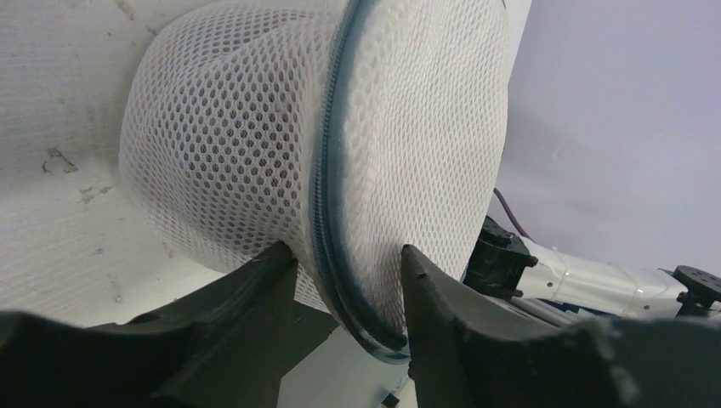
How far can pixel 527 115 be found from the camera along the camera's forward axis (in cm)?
66.6

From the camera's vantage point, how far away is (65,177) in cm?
16.8

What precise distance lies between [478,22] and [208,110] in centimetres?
11.5

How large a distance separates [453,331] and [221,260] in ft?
0.41

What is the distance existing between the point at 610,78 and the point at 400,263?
2.028 feet

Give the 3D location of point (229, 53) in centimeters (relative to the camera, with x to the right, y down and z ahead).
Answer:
(-4.8, -5.8, 13.7)

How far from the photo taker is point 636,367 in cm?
3.0

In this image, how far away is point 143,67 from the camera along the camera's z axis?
0.523 feet

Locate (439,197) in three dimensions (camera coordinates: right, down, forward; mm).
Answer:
(34, -5, 158)

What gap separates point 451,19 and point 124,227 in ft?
0.63

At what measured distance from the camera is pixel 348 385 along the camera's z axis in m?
0.58

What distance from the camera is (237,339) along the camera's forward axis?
3.18 inches

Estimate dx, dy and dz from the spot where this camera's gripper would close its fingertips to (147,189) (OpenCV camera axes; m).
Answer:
(-0.090, -0.025, 0.015)

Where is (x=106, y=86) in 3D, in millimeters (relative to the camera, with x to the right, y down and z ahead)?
(-116, -56, 167)

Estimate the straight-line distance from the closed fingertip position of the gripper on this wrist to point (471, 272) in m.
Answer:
0.33

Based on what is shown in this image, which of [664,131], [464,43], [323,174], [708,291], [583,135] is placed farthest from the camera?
[583,135]

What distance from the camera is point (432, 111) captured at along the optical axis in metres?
0.15

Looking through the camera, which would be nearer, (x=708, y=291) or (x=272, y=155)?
(x=272, y=155)

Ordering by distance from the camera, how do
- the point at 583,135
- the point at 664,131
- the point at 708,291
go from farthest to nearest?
1. the point at 583,135
2. the point at 664,131
3. the point at 708,291

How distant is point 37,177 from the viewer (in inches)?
6.30

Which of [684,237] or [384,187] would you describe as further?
[684,237]

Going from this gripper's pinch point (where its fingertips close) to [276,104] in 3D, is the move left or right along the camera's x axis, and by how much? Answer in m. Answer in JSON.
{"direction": "left", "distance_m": 0.022}

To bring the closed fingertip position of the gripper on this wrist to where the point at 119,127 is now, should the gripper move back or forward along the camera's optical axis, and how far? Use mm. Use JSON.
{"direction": "forward", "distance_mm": 29}

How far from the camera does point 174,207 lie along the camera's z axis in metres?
0.16

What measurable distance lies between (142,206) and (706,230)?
2.458 feet

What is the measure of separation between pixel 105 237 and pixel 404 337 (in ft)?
0.54

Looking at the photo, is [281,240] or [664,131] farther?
[664,131]
